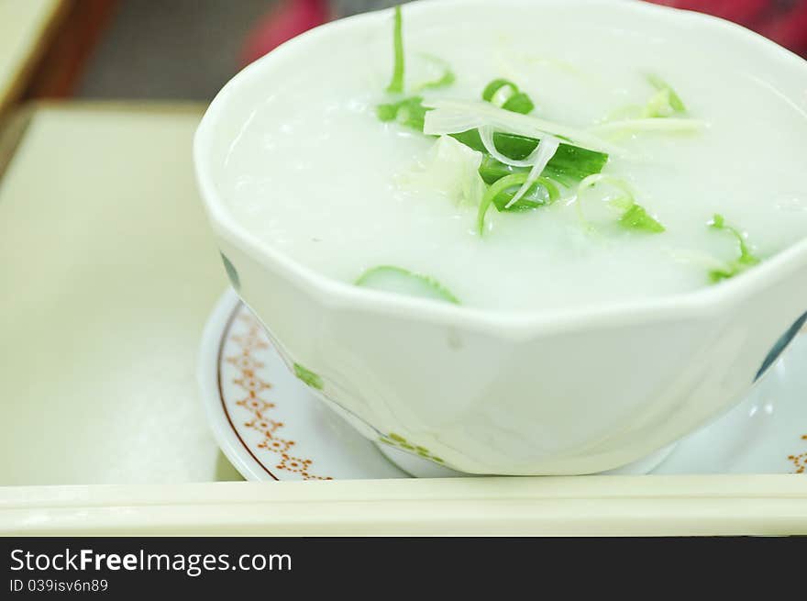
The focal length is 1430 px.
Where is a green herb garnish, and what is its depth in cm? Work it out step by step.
Pixel: (524, 146)
Endpoints: (454, 137), (602, 166)
Span in the image = √((602 − 454)² + (166 − 137)²) = 151 px
Physical span ≈ 3.2 cm
Distance from the camera = focal length × physical span ÷ span in the image = 1430 × 3.2 ÷ 151 = 30.3 cm
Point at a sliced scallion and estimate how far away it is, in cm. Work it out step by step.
Pixel: (404, 283)
Endpoints: (361, 274), (458, 299)
Span in the image = √((458 − 361)² + (299 − 274)²) = 100 px
Physical span ≈ 1.9 cm
Distance from the camera = focal length × physical span ÷ span in the image = 1430 × 1.9 ÷ 100 = 27.2 cm
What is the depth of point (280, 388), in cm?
33.8
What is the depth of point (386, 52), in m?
0.35
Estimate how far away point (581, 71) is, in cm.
34.8
